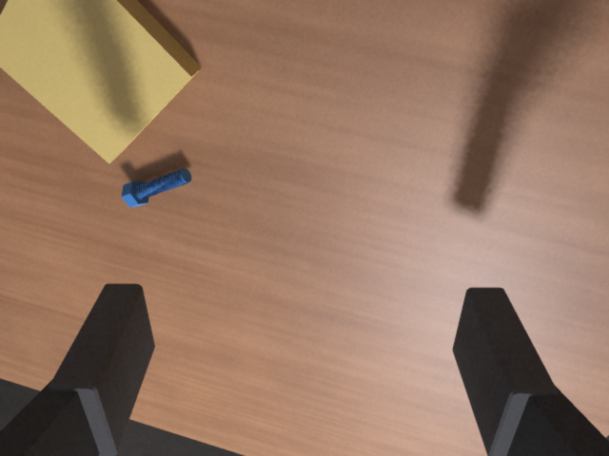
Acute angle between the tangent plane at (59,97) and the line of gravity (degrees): 90°
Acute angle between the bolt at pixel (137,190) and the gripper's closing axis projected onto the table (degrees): 28°
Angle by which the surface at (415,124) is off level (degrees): 0°
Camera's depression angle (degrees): 49°
